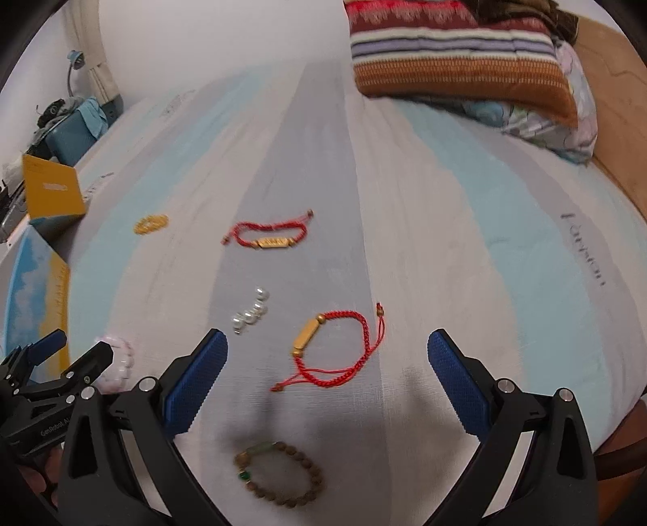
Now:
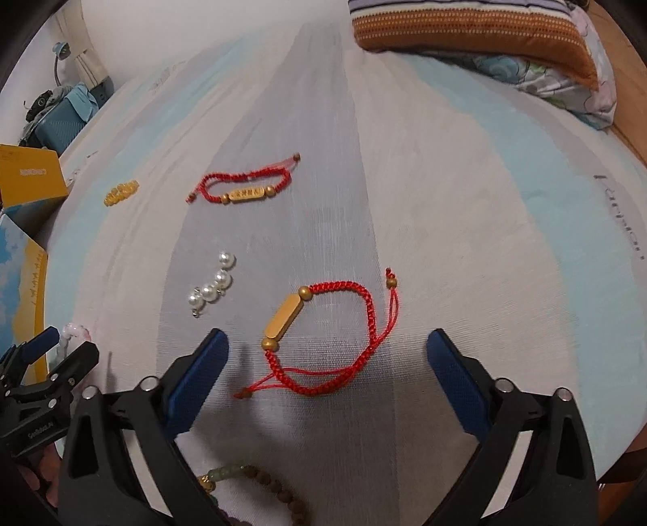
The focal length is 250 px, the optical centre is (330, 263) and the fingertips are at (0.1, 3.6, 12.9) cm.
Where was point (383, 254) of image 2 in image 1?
[374, 292]
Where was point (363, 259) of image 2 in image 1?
[361, 296]
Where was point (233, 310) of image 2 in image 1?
[269, 329]
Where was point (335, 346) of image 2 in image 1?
[342, 354]
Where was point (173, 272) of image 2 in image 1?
[216, 300]
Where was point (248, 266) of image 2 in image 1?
[278, 298]
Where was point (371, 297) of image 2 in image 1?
[366, 322]
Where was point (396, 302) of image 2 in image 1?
[383, 326]
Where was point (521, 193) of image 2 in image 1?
[486, 241]
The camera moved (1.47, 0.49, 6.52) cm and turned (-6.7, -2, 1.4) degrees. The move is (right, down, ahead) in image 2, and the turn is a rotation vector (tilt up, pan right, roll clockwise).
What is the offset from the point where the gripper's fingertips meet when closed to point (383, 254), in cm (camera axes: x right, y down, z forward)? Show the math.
In image 1: (374, 292)
Lens distortion: small
Corrected for the turn = (374, 292) rotated by (6.7, 2, -1.4) degrees = (383, 262)
Shift in y = 262 - 254 = 8 px, too small to triangulate
Depth ≈ 15.1 cm
Right of the camera = (x - centre x) * depth / focal length = (383 - 330) * 15.1 / 250 = 3.2 cm
Down from the camera = (y - centre y) * depth / focal length = (254 - 263) * 15.1 / 250 = -0.5 cm
From the fingertips = (right, down, depth) - fingertips = (3.2, -0.5, 15.1) - (0.1, 3.6, 12.9) = (3.1, -4.1, 2.2) cm
Would closing now pinch that exact spot? no
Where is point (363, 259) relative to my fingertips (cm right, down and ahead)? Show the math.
In image 1: (361, 296)
Lens distortion: small
Corrected for the turn = (361, 296) rotated by (6.7, 2, -1.4) degrees = (370, 266)
Shift in x = 370 - 363 = 7 px, too small to triangulate
Depth ≈ 15.0 cm
Right of the camera = (x - centre x) * depth / focal length = (363 - 330) * 15.0 / 250 = 2.0 cm
Down from the camera = (y - centre y) * depth / focal length = (259 - 263) * 15.0 / 250 = -0.2 cm
From the fingertips = (right, down, depth) - fingertips = (2.0, -0.2, 15.0) - (0.1, 3.6, 12.9) = (1.9, -3.8, 2.1) cm
Would closing now pinch that exact spot? no
